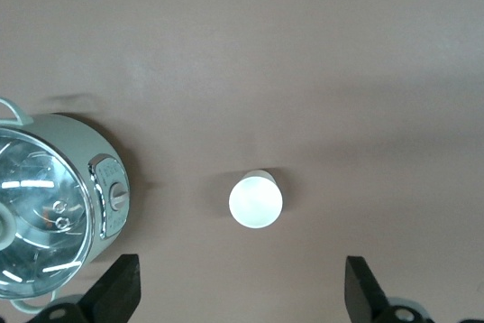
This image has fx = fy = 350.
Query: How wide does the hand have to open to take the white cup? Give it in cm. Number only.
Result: 7.7
